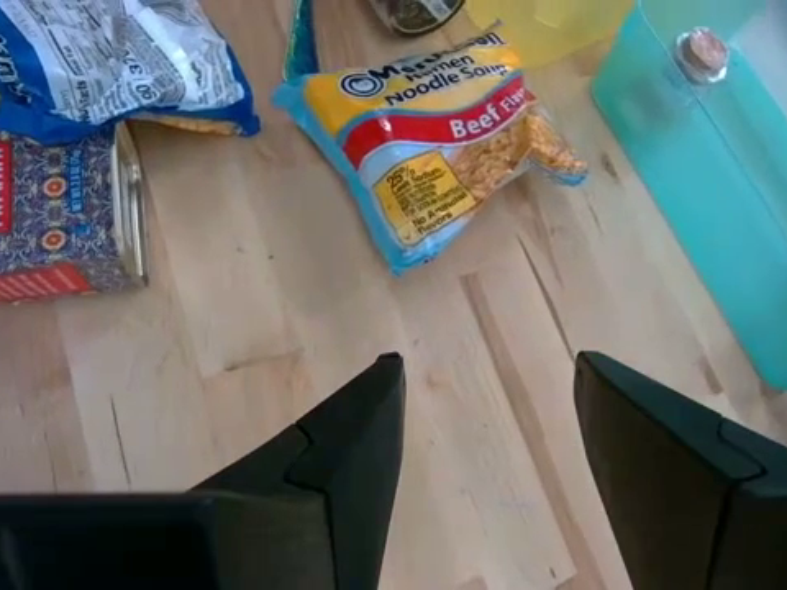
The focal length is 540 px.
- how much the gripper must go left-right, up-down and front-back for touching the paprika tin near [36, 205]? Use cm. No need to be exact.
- left: 16 centimeters / up: 2 centimeters / forward: 9 centimeters
